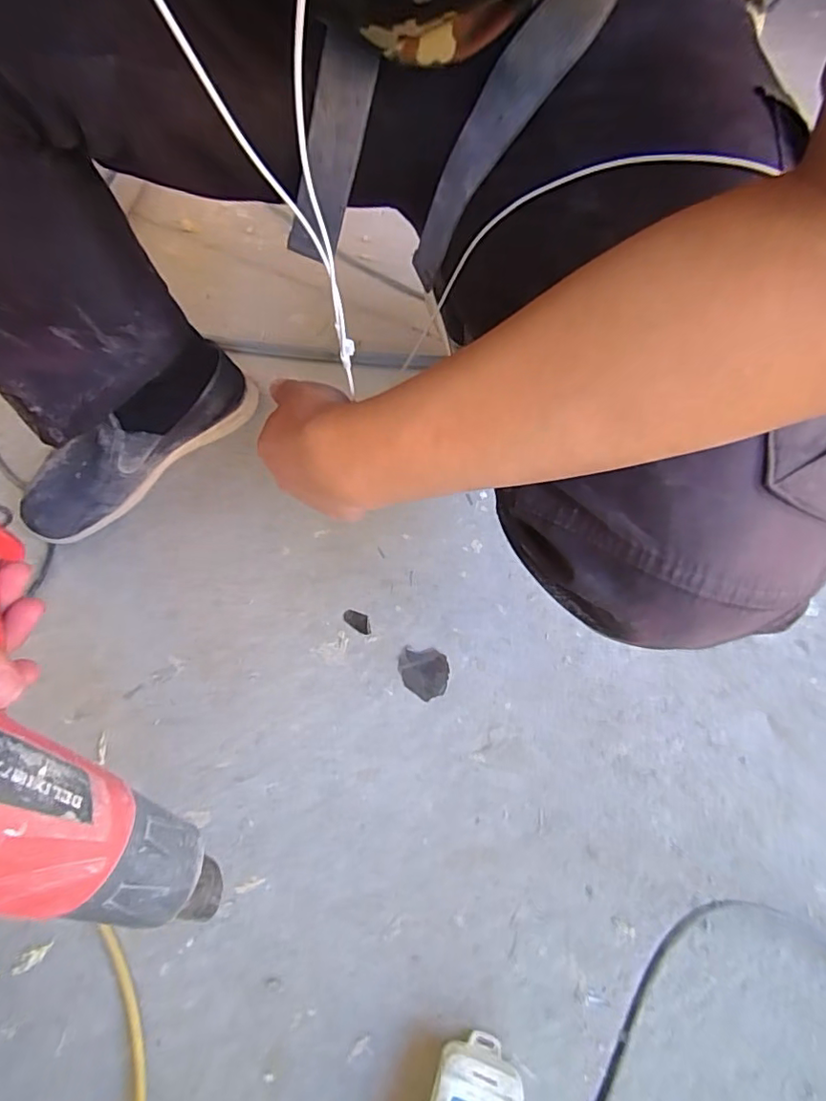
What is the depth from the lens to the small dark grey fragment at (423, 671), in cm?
50.1
